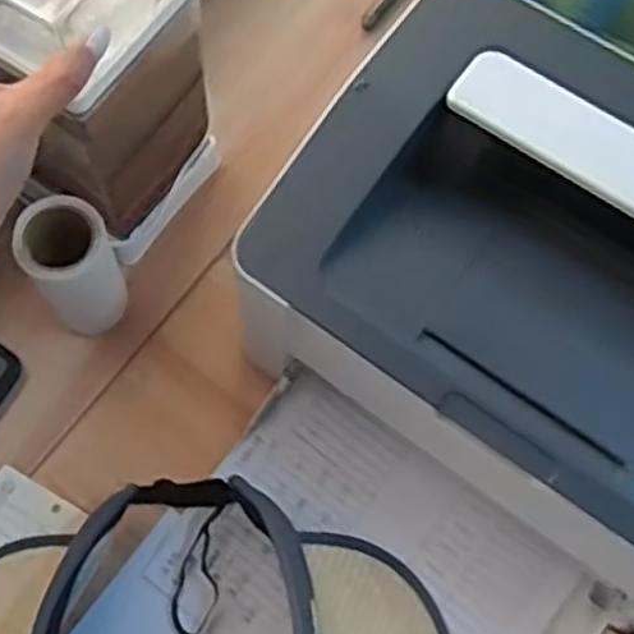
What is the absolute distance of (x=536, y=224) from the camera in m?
0.477

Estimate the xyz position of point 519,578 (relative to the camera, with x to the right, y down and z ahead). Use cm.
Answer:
(12.0, 15.7, 54.3)

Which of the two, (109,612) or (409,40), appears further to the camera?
(109,612)

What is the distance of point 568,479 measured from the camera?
42.3cm

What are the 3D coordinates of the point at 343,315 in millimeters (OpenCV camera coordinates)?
(12, -1, 443)

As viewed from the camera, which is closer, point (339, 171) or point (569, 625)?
point (339, 171)

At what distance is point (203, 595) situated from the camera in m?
0.536

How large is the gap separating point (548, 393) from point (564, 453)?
33mm

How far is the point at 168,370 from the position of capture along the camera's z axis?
1.934ft

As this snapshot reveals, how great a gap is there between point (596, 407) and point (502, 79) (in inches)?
6.84

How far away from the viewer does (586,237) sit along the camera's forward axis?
18.71 inches

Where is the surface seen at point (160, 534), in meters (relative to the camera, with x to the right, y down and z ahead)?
(-0.099, 0.137, 0.546)

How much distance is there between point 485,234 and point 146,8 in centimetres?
21.2

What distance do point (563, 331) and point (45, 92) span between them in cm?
28.0

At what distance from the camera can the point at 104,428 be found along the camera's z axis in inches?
22.68

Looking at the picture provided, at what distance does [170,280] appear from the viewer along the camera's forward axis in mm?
609

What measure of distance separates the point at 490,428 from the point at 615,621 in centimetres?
17.3

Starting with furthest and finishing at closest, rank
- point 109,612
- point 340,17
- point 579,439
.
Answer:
1. point 340,17
2. point 109,612
3. point 579,439

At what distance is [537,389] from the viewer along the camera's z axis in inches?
17.56

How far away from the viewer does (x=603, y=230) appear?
47.3 centimetres

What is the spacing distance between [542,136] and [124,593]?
0.359m

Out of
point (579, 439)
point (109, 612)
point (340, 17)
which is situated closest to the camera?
point (579, 439)
